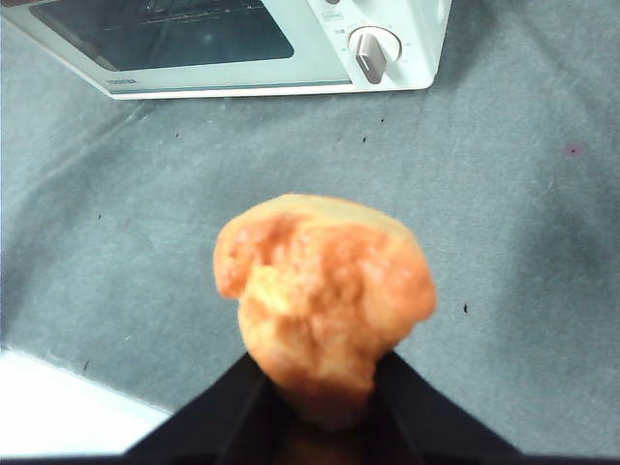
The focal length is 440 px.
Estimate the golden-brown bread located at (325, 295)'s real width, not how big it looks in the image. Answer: 4.3 cm
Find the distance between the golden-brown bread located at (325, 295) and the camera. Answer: 8.3 cm from the camera.
